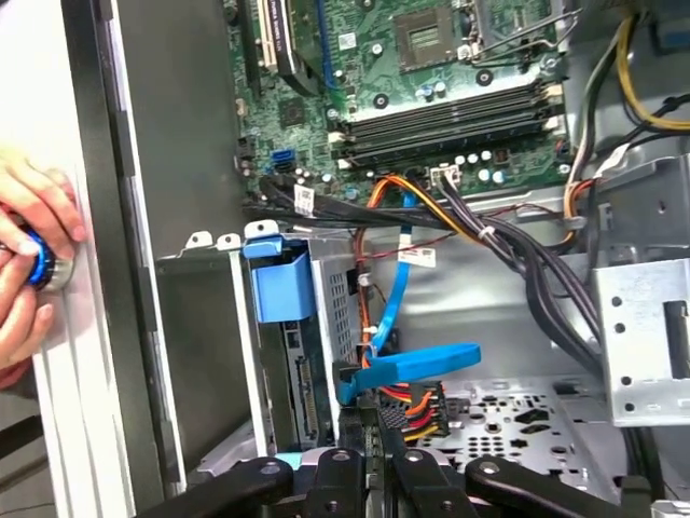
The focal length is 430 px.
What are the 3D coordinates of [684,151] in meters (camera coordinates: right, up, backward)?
(0.227, 0.075, -0.281)

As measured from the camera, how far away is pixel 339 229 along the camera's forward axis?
29.7 cm

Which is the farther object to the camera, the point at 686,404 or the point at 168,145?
the point at 168,145

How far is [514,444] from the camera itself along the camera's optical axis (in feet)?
0.796

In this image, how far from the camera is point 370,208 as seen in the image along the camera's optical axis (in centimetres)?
26.3

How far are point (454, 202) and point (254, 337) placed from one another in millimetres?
145

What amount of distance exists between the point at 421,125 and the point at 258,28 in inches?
6.06

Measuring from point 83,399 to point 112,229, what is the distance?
330mm

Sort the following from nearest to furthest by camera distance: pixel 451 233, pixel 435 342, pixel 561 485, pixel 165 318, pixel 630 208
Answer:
pixel 561 485
pixel 630 208
pixel 165 318
pixel 451 233
pixel 435 342

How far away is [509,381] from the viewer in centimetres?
32.5

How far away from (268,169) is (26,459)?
1393mm

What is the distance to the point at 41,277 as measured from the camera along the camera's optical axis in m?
0.408

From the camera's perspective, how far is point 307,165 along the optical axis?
341mm

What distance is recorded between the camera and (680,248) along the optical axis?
162 millimetres

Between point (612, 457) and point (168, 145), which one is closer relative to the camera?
point (612, 457)

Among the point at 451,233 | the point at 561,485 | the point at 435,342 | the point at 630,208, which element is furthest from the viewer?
the point at 435,342

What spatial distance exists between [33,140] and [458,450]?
0.498m

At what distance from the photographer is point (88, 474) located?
44.5 centimetres

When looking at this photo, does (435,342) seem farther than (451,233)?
Yes

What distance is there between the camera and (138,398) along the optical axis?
205 mm

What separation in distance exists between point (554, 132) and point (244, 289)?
23.5 centimetres

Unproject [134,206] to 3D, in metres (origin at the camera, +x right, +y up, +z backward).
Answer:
(-0.101, 0.028, -0.207)

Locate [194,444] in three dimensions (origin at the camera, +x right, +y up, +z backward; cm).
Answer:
(-8.3, -10.1, -23.8)
